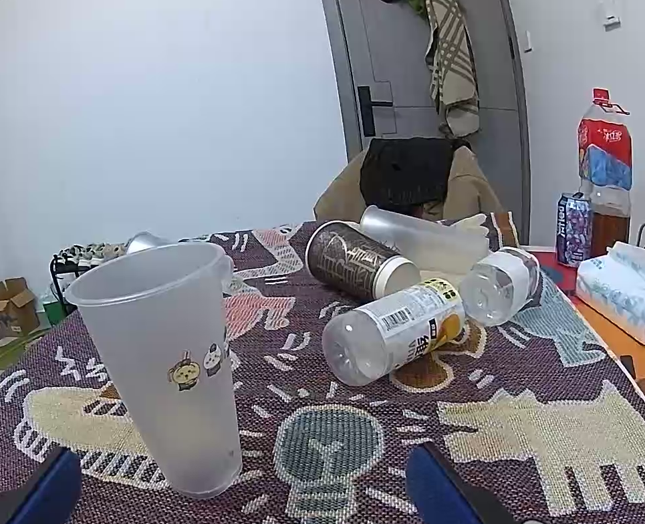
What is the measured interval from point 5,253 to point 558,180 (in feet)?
10.68

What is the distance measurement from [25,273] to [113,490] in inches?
108.11

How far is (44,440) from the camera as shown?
275 millimetres

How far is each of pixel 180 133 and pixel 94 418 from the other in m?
1.88

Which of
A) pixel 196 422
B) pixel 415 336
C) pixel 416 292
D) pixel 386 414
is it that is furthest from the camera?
pixel 416 292

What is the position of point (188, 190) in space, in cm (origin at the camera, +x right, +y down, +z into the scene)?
(-67.4, -38.4, 201.9)

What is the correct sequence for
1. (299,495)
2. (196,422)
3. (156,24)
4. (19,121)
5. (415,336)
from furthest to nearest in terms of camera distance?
(19,121), (156,24), (415,336), (299,495), (196,422)

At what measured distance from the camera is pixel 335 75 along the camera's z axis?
179.4 cm

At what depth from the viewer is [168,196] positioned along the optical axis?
6.683 ft

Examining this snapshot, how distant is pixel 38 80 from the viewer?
182.6 cm

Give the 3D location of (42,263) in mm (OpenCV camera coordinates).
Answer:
(-1793, -55, 2222)

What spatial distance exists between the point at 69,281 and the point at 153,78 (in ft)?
4.07

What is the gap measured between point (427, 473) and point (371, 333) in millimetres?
229

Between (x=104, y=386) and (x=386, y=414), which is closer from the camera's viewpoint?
(x=386, y=414)

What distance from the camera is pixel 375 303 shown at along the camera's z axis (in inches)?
14.01

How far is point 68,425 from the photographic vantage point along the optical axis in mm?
297

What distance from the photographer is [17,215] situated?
2.11 meters

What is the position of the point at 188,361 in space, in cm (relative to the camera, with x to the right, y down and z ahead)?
(-6.7, 5.0, 19.4)

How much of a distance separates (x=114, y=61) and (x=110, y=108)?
0.895 ft

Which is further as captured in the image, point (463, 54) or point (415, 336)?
point (463, 54)

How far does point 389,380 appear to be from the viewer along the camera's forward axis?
0.35 metres

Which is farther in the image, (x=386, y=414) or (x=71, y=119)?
(x=71, y=119)

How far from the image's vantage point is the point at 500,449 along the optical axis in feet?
0.83
